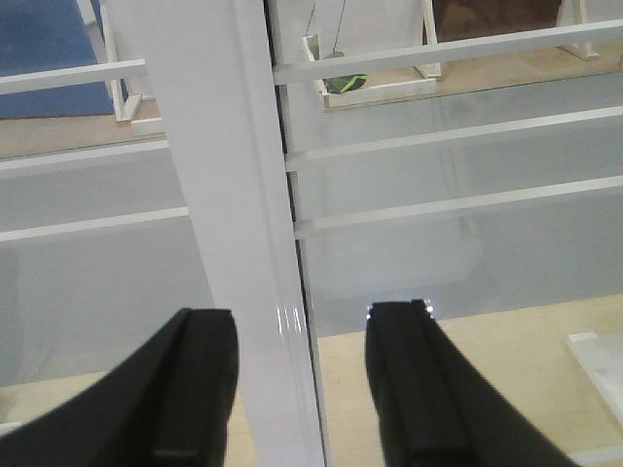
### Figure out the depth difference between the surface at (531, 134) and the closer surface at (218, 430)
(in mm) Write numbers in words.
two hundred eighty-five millimetres

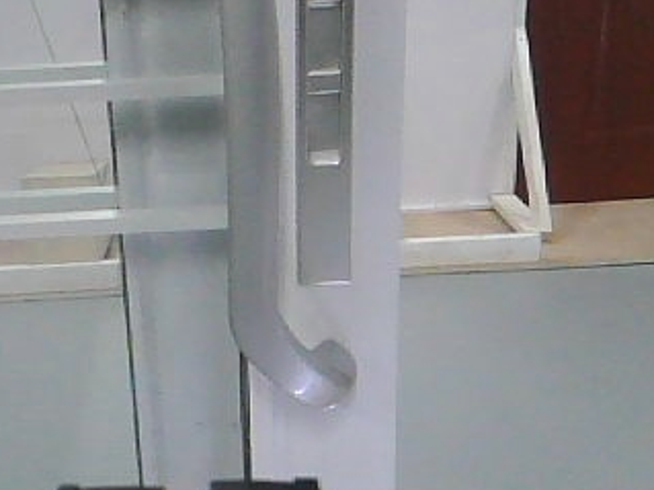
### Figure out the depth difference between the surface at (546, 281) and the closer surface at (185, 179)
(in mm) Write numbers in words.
two thousand two hundred thirty-seven millimetres

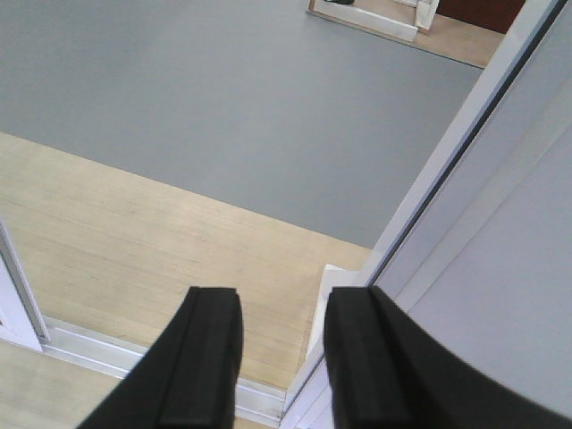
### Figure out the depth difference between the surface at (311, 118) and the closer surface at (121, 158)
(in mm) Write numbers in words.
three hundred seventy-three millimetres

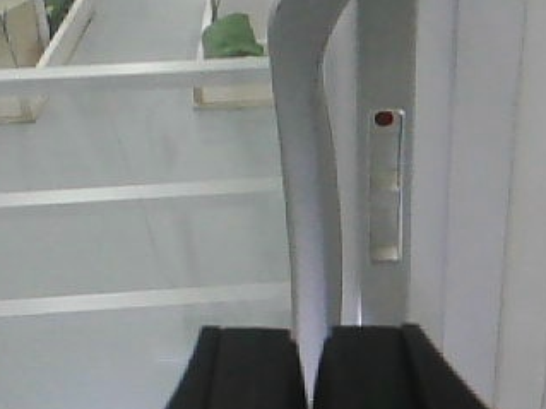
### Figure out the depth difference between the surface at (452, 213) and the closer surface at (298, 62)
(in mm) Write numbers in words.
ninety-seven millimetres

